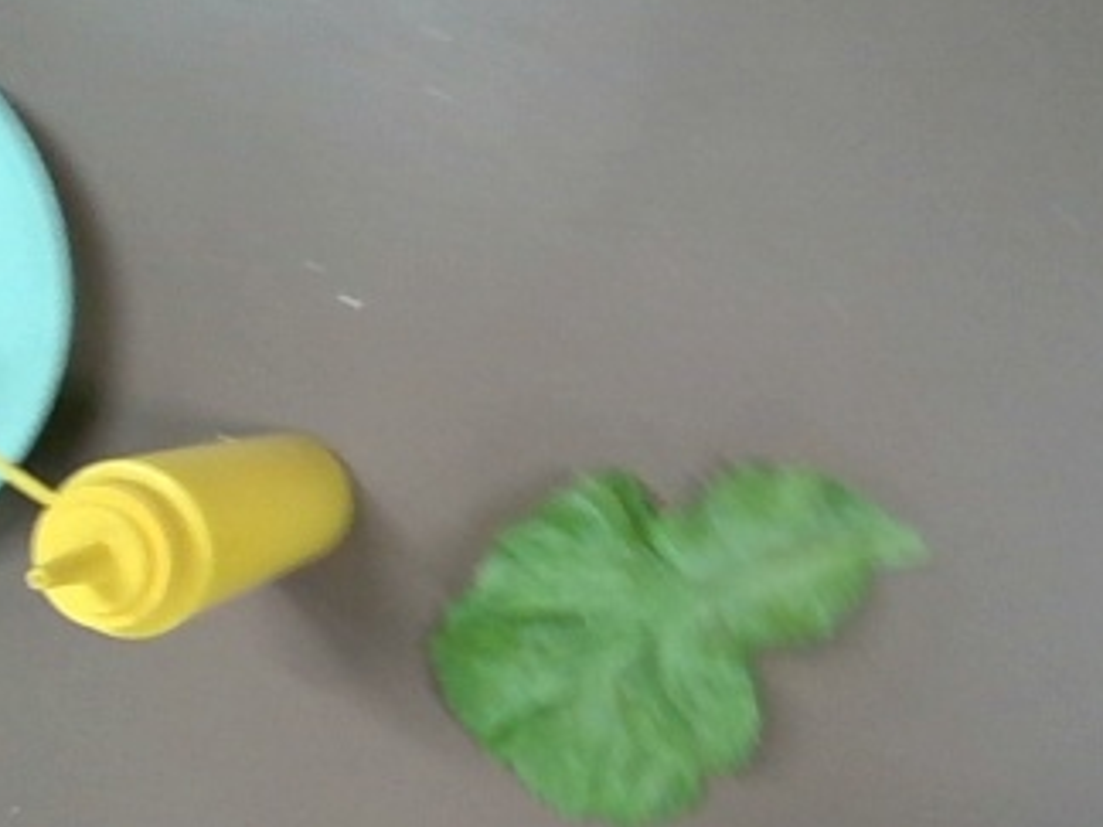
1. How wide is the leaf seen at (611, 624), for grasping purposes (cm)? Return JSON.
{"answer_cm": 9.6}
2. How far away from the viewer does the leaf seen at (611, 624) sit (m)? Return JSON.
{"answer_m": 0.456}
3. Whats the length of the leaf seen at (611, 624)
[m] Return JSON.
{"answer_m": 0.142}
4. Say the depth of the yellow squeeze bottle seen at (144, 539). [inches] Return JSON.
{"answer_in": 13.1}
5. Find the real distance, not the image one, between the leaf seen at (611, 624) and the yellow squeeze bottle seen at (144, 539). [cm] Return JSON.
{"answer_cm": 17.8}
